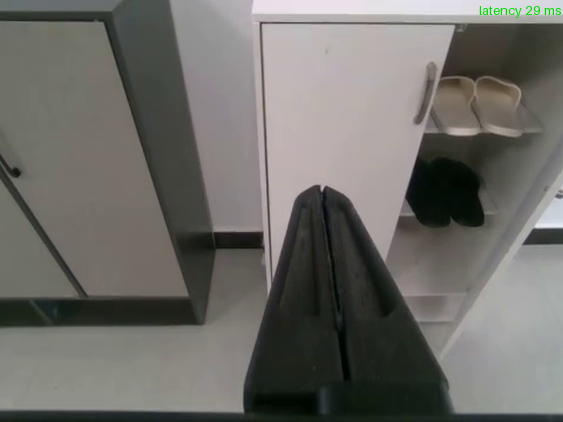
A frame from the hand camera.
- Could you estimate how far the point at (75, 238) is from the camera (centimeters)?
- Around 72.0 cm.
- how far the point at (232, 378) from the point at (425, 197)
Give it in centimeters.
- Around 58.9 cm.
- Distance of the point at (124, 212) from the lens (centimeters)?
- Around 67.0 cm.
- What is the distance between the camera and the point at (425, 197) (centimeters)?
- Around 78.9 cm.
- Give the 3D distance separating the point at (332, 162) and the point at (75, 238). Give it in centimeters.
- Around 49.2 cm.
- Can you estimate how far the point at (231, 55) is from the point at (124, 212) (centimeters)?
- Around 35.9 cm.
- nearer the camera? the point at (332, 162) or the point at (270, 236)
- The point at (332, 162).
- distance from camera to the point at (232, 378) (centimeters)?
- Around 88.5 cm.
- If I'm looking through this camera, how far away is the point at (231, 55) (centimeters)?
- Around 75.2 cm.
